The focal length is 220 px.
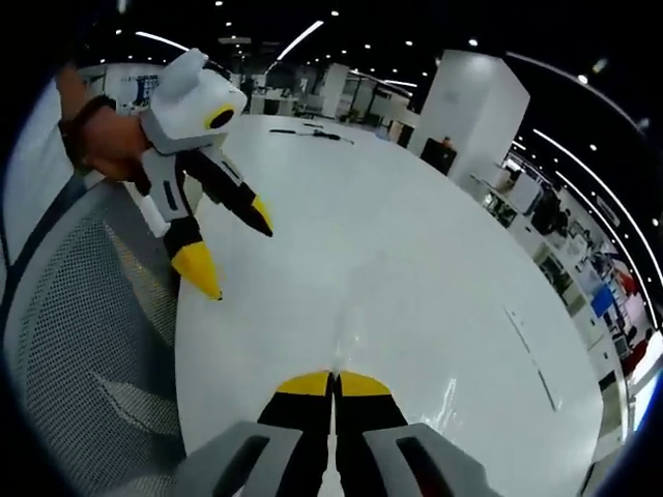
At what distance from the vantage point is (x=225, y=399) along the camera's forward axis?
15.8 centimetres

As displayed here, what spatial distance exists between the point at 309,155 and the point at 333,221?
0.39 m

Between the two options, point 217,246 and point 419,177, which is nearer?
point 217,246

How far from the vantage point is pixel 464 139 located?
1.78 metres

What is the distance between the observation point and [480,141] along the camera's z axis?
5.723ft

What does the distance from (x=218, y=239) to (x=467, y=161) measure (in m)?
2.57

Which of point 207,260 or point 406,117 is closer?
point 207,260

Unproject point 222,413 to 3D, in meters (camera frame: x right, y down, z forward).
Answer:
(-0.102, 0.139, 0.146)

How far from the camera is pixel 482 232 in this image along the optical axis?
634 mm

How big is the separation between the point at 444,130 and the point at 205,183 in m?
2.75

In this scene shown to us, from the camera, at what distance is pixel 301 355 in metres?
0.21

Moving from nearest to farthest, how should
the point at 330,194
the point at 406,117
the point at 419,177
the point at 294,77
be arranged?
1. the point at 330,194
2. the point at 419,177
3. the point at 294,77
4. the point at 406,117

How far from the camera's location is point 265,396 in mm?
173

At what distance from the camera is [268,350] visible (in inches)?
8.21

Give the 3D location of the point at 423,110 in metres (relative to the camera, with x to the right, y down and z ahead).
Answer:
(1.201, -2.045, 2.212)

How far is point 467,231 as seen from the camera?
58.8cm

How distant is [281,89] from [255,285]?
5117mm
